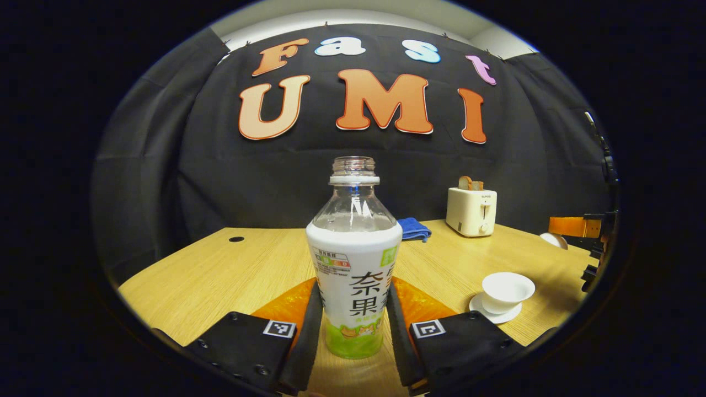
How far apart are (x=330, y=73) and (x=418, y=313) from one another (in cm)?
76.3

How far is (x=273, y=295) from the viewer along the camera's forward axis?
229 mm

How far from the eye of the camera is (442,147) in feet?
1.912

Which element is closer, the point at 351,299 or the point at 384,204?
the point at 351,299

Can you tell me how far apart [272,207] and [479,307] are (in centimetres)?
66.8

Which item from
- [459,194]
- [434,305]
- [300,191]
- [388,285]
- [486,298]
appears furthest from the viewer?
[300,191]

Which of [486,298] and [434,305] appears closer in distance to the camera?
[434,305]

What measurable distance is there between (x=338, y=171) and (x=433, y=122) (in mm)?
638

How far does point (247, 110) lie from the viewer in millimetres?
502

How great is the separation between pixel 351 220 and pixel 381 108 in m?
0.596

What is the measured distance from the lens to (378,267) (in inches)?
3.61

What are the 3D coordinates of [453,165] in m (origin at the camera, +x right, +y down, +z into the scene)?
(0.392, -0.165, 0.602)

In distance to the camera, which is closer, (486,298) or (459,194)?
(486,298)

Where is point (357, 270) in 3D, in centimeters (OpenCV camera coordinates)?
(0.2, 4.2, 8.9)

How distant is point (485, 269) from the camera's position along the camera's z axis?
259mm

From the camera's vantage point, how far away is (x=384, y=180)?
0.604 m

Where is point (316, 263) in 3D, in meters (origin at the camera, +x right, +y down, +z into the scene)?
(-0.023, 0.042, 0.100)

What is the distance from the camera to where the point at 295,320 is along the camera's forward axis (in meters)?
0.074

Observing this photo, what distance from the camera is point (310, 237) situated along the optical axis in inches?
3.71

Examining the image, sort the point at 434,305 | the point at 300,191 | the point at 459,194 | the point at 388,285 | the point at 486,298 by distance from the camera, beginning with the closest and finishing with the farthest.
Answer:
the point at 434,305 < the point at 388,285 < the point at 486,298 < the point at 459,194 < the point at 300,191

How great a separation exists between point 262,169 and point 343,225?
1.955 feet

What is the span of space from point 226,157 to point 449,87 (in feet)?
3.192

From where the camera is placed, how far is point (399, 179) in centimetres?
60.7
